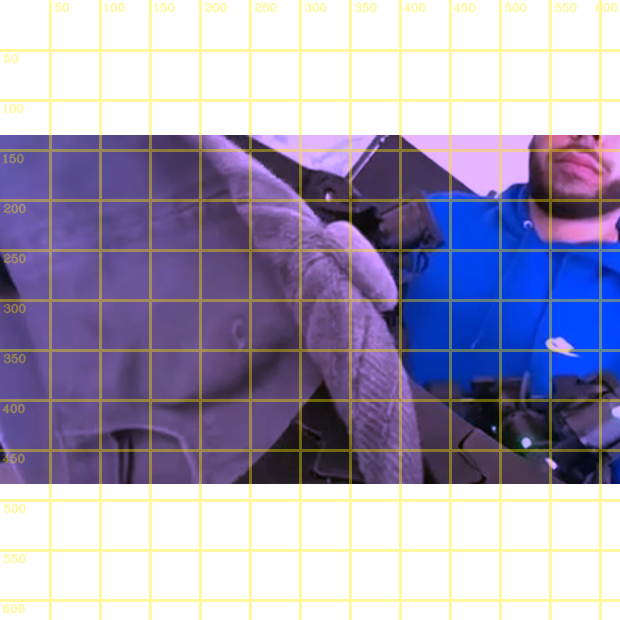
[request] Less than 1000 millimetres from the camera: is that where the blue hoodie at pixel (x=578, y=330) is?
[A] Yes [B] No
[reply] [A] Yes
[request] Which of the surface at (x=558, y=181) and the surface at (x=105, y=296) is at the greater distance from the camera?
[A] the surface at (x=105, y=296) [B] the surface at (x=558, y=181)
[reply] [B] the surface at (x=558, y=181)
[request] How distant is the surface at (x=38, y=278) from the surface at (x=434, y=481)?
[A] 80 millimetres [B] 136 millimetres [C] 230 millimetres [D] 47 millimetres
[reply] [B] 136 millimetres
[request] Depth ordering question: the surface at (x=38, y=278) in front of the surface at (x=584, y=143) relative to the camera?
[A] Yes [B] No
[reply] [A] Yes
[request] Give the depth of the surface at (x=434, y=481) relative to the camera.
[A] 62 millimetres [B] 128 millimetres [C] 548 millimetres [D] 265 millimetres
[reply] [A] 62 millimetres
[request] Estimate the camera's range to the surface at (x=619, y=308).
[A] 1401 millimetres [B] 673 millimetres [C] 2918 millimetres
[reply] [B] 673 millimetres
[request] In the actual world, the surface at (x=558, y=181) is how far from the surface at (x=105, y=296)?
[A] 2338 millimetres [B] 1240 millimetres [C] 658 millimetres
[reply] [C] 658 millimetres
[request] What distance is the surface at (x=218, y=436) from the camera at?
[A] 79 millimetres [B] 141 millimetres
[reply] [B] 141 millimetres
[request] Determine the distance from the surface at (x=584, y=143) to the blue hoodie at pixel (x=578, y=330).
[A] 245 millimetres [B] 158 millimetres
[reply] [A] 245 millimetres
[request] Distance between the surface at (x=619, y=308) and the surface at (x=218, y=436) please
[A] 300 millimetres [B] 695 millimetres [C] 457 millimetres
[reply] [B] 695 millimetres
